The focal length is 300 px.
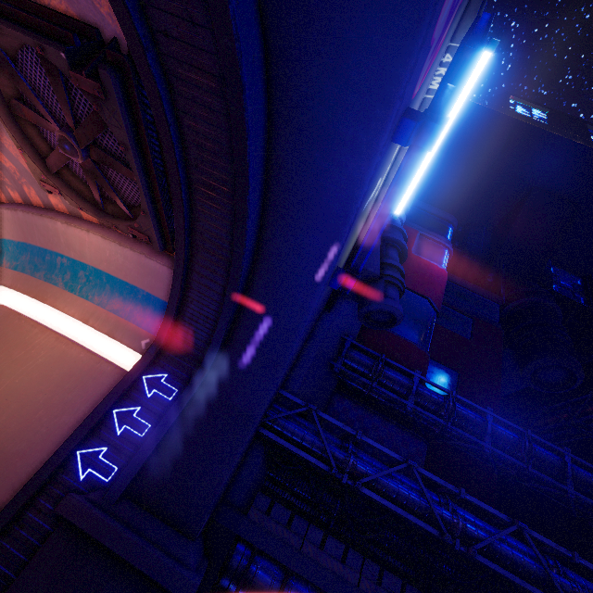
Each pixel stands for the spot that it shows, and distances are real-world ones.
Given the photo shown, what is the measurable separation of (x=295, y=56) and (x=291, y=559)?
16.0 metres

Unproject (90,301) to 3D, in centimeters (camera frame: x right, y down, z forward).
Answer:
(-898, 22, 1292)

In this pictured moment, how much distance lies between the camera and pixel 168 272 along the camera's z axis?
1130cm

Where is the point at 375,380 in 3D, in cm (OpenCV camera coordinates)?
(527, 558, 1973)

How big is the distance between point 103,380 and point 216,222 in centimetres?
788

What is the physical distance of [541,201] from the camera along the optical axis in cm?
5491

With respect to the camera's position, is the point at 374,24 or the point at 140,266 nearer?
the point at 374,24

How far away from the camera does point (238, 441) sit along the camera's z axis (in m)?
10.5

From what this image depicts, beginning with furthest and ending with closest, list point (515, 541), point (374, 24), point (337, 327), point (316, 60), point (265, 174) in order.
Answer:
point (337, 327)
point (515, 541)
point (265, 174)
point (316, 60)
point (374, 24)

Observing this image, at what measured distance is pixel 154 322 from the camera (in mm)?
12219

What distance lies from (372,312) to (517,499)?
120 feet

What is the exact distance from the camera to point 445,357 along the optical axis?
32.8 m

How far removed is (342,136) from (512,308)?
50.6 metres

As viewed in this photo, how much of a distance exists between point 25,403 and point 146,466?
5.37m

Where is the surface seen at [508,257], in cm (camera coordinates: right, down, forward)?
(3945, -734, 5525)

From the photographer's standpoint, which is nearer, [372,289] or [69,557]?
[69,557]

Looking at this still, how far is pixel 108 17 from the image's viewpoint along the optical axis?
6250mm

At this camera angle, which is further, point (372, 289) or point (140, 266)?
point (372, 289)

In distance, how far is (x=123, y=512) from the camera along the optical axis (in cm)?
869

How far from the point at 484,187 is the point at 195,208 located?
67091mm

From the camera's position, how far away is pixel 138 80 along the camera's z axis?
663cm

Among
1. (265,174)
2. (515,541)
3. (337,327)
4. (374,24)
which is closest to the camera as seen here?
(374,24)

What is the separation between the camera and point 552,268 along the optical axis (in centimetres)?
6241
